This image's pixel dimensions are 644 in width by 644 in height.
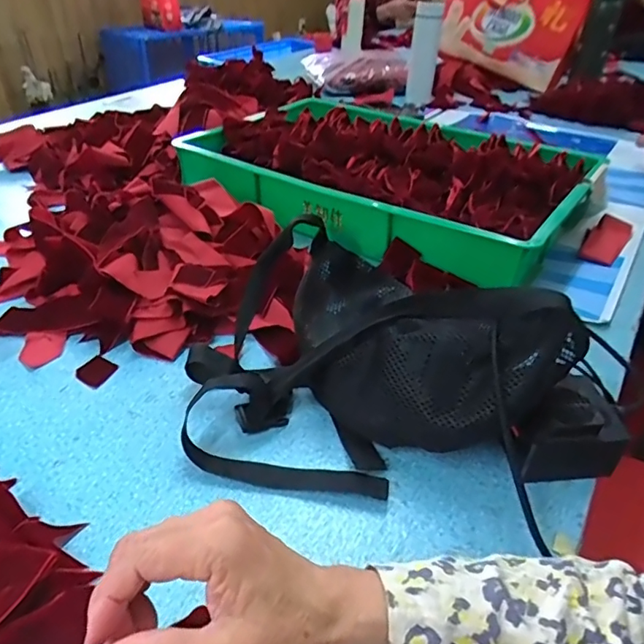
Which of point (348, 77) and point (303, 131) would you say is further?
point (348, 77)

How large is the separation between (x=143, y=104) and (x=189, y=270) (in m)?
0.94

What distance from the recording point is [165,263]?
1.885 feet

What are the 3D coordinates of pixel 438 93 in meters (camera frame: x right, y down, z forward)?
(0.312, -0.614, 1.428)

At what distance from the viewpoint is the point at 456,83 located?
163.1cm

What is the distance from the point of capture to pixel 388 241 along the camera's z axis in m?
0.66

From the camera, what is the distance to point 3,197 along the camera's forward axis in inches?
31.68

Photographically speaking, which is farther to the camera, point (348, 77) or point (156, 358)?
point (348, 77)

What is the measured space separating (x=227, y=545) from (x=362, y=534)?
0.16 meters

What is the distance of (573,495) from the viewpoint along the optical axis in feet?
1.30

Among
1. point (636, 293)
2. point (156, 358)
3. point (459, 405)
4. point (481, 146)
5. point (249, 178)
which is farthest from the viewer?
point (481, 146)

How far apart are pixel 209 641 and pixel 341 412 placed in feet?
0.76

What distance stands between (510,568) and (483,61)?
1.49 metres

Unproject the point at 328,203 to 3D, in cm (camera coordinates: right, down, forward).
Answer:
(0.9, -15.2, 67.6)

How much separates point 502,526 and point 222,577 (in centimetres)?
22.9

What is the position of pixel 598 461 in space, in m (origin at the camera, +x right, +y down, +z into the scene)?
(0.206, 0.104, 0.395)

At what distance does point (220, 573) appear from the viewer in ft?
0.75

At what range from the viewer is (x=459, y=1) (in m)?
1.60

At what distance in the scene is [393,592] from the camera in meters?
0.26

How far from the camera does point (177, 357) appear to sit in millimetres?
513

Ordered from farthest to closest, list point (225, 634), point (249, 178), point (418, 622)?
point (249, 178) > point (418, 622) > point (225, 634)

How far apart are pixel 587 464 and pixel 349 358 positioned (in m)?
0.19

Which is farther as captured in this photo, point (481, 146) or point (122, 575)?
point (481, 146)
